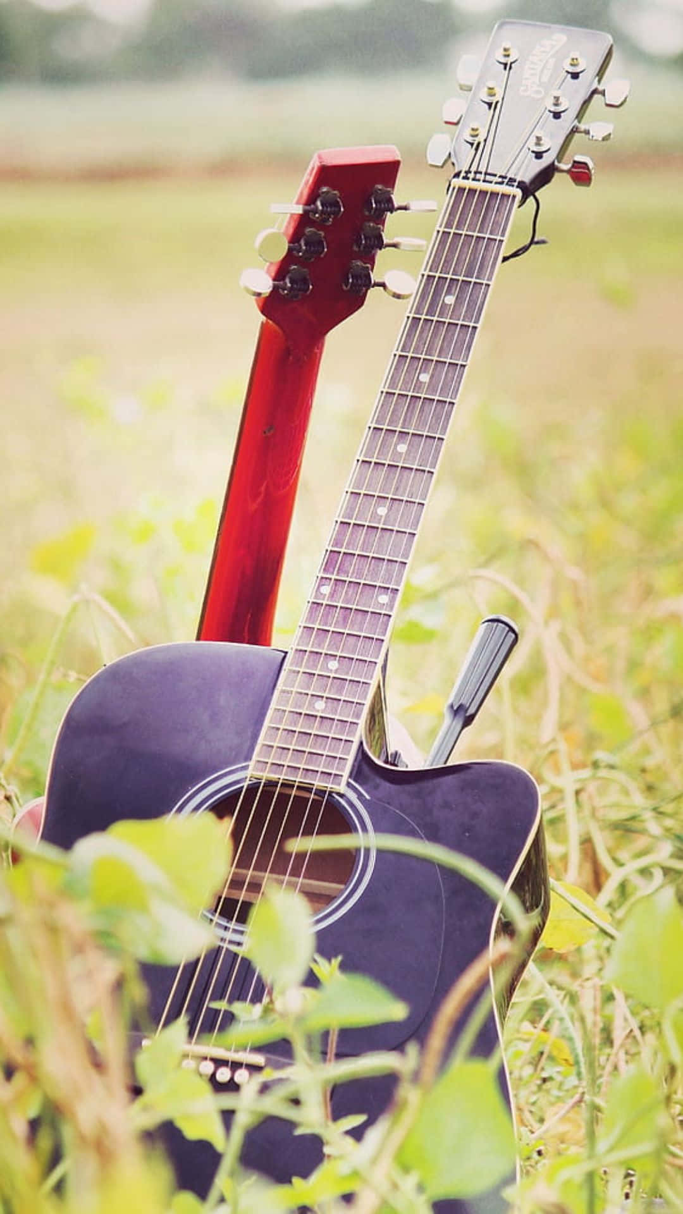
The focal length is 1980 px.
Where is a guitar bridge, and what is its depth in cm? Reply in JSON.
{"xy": [219, 1061], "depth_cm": 108.8}
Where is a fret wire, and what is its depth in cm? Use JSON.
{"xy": [317, 696], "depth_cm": 121.7}
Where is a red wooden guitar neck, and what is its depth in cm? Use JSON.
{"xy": [288, 387], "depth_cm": 139.1}
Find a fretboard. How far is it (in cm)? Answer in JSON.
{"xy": [382, 502], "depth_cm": 130.8}
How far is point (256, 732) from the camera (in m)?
1.199
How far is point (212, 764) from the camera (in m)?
1.176
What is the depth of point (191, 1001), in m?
1.100
